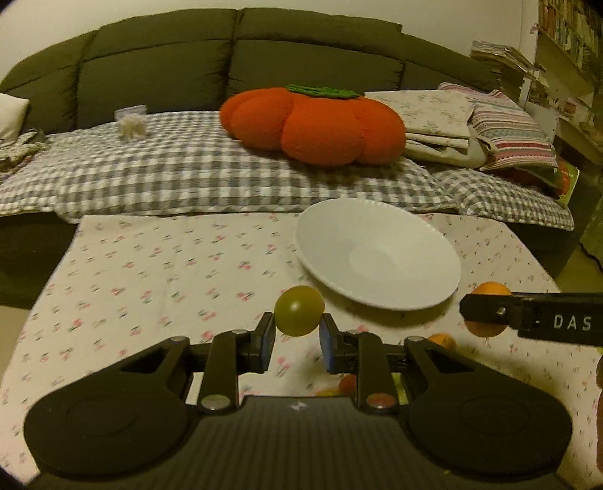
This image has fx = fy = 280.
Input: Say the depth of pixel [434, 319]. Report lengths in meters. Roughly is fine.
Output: 0.29
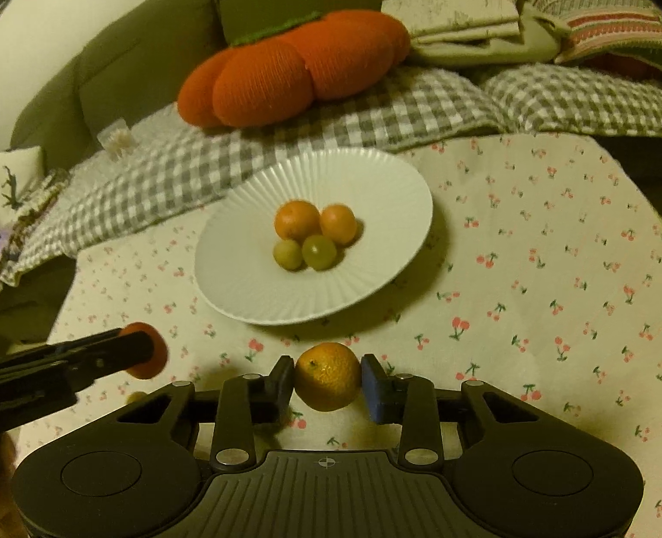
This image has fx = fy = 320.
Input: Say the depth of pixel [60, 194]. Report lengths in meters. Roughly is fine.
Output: 0.71
